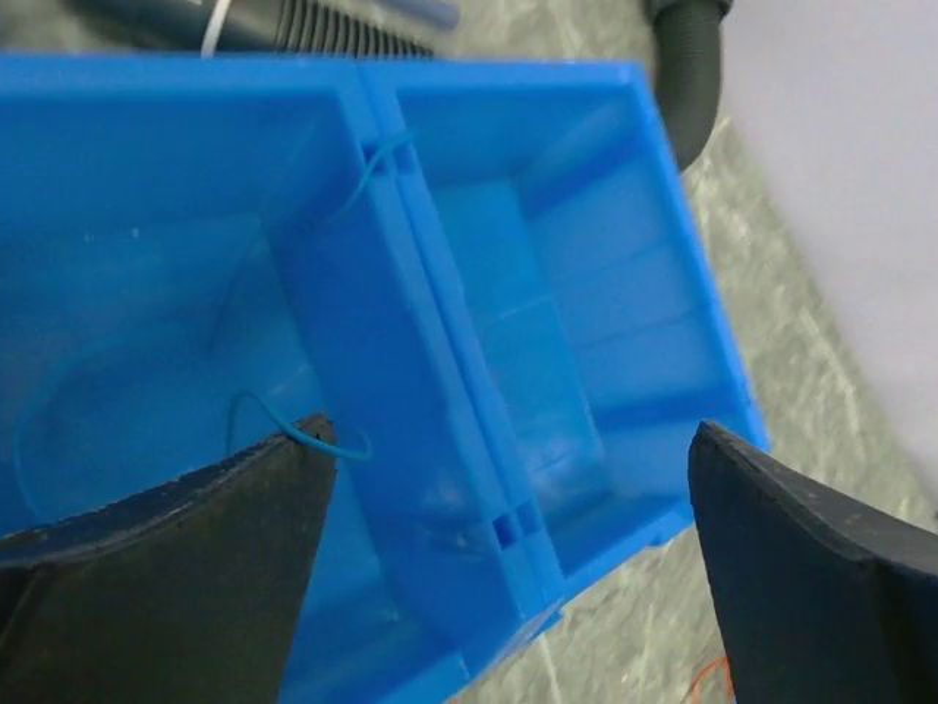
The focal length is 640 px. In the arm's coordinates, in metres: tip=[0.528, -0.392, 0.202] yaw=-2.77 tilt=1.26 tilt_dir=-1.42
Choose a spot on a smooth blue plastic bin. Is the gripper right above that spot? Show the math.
Smooth blue plastic bin: pixel (377, 242)
Spot straight below the gripper: (303, 487)
Offset right in the image ≈ -0.013 m, after correcting for the viewing angle (in raw pixels, the point is right of the landing spot)
Offset up in the image ≈ 0.075 m
Image right, in the arm's axes = (cos(yaw), sin(yaw)) = (cos(-2.77), sin(-2.77)) = (-0.932, -0.363)
Image up, in the arm's axes = (-sin(yaw), cos(yaw)) = (0.363, -0.932)
Move = offset right × image right + offset up × image up = -0.013 × (-0.932, -0.363) + 0.075 × (0.363, -0.932) = (0.039, -0.065) m
New position = tip + move = (0.528, -0.392) + (0.039, -0.065) = (0.567, -0.457) m
Distance to move = √(0.039² + (-0.065)²) = 0.076 m
Lined up (within 0.02 m)? 0.076 ≥ 0.02, so no
